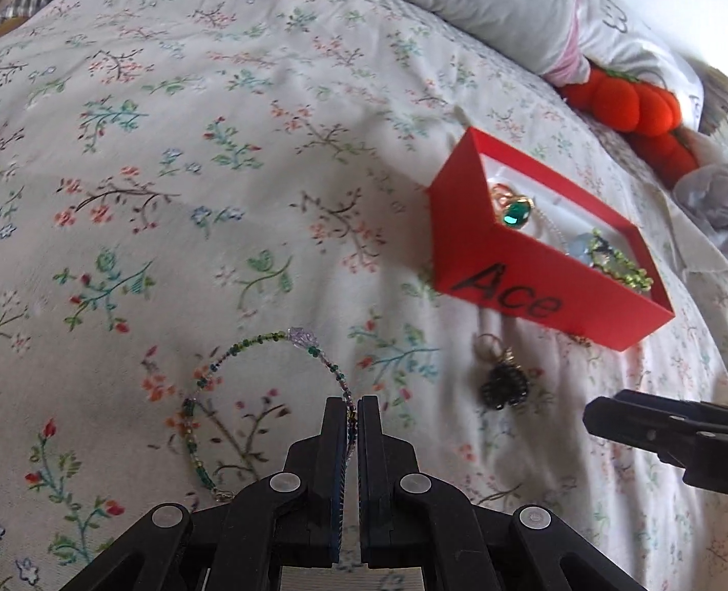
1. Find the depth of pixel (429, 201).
251 millimeters
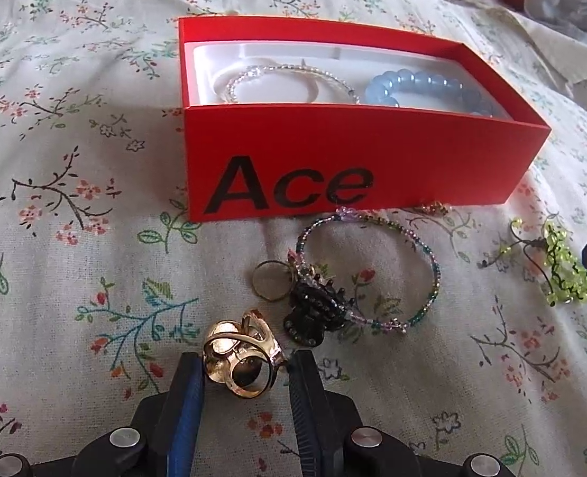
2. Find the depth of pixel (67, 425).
98 millimeters
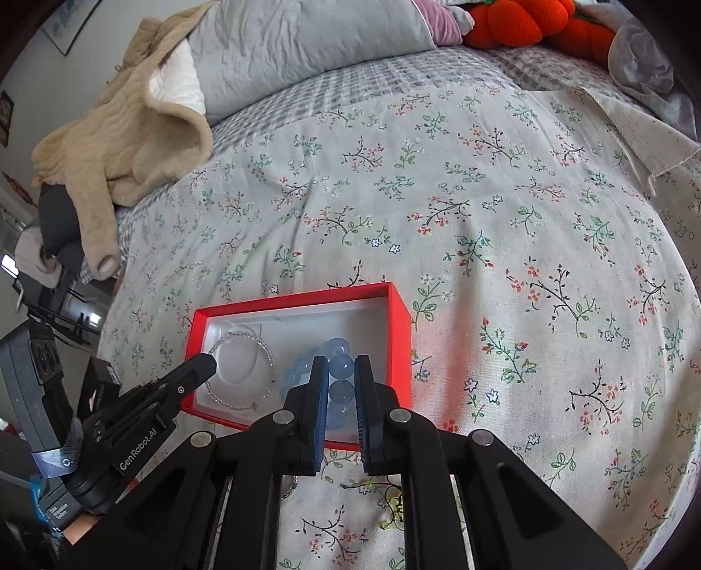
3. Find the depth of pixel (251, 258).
300 millimeters
